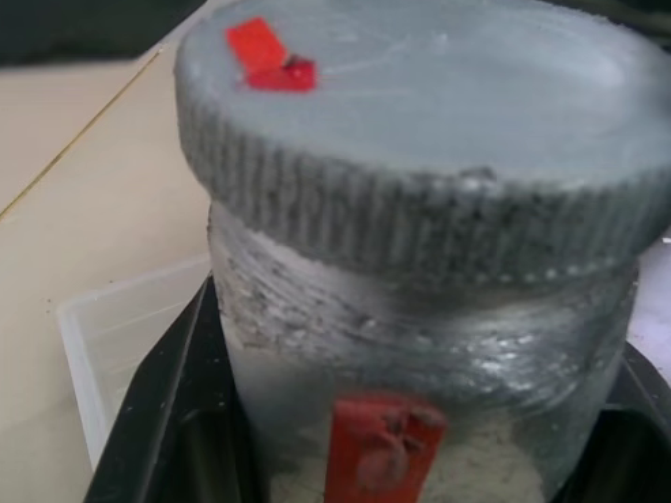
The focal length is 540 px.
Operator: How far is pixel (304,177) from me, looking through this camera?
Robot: about 2.0 inches
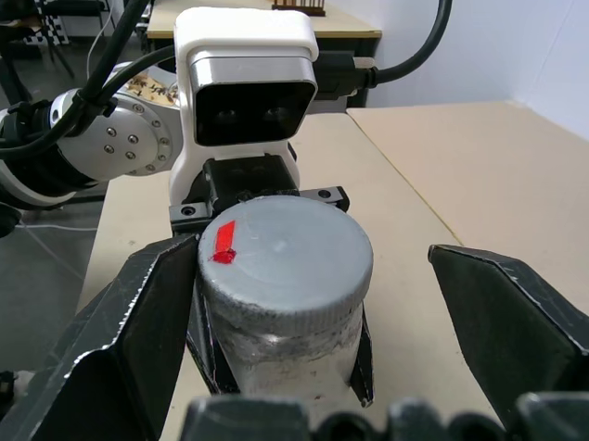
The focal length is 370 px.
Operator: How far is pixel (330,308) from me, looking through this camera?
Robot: about 3.2 inches
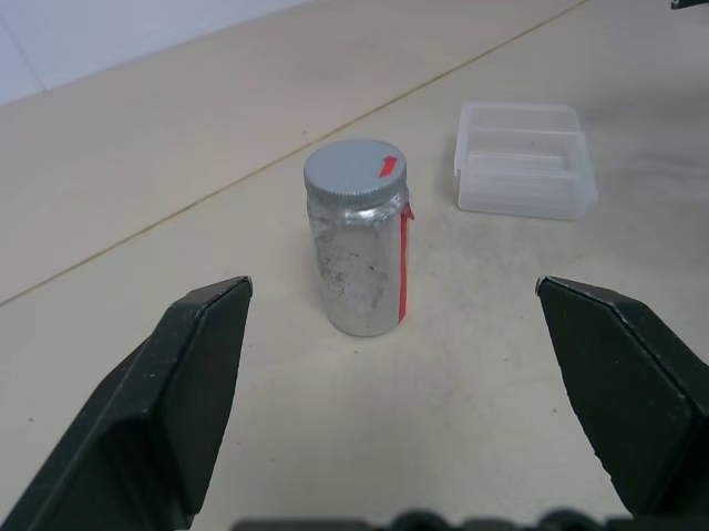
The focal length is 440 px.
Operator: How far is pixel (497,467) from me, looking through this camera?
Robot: about 7.9 inches
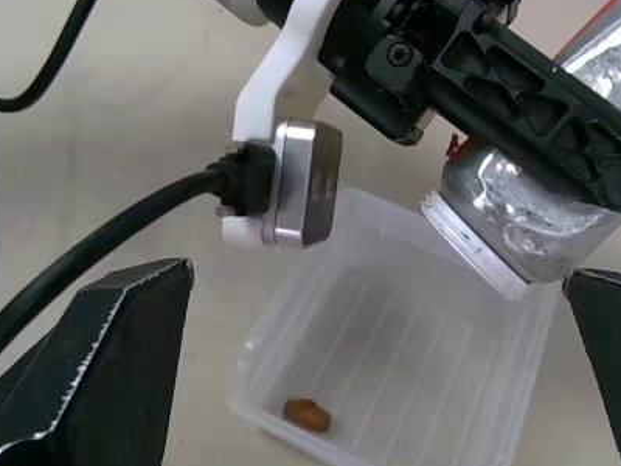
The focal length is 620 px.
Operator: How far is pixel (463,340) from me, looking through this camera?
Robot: about 10.8 inches
